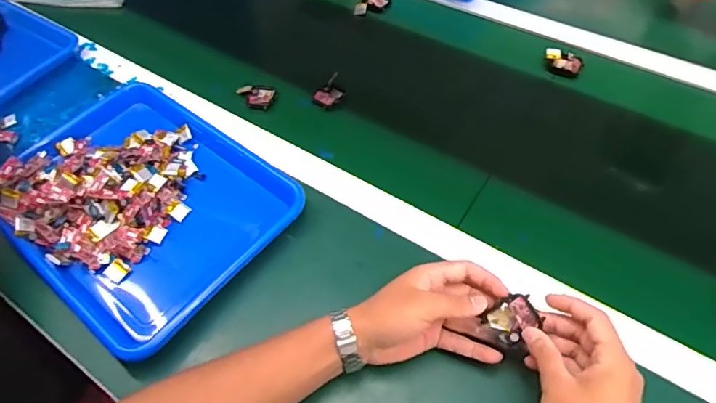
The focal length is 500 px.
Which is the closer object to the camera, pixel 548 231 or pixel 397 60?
pixel 548 231

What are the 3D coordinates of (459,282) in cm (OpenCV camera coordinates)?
(9.2, 7.4, 46.7)

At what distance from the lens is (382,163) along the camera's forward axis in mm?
622

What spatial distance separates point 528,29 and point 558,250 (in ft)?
1.37

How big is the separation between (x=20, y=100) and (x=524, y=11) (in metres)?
0.78

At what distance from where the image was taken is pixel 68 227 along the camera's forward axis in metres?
0.54

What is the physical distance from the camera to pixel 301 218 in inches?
22.02

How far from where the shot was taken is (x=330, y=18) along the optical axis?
4.140 ft

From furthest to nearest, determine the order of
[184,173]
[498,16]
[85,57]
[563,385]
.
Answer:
[498,16]
[85,57]
[184,173]
[563,385]

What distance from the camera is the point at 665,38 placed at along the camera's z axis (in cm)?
80.9

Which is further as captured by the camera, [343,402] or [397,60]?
[397,60]

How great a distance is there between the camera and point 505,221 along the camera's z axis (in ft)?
1.94

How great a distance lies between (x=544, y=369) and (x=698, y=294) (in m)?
0.24

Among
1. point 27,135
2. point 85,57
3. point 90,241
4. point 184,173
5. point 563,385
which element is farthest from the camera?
point 85,57

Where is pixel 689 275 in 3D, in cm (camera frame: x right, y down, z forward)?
(34.4, 7.6, 54.0)

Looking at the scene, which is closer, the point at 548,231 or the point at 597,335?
the point at 597,335

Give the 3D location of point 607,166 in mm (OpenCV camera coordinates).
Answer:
(536, -77, 1097)

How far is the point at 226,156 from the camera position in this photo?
0.62 metres

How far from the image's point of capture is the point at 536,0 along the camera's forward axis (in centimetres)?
84.2

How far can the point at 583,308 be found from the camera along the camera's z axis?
16.40 inches

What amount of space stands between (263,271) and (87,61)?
46.6cm

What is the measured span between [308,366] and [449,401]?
0.435ft

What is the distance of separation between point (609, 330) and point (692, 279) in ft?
0.69
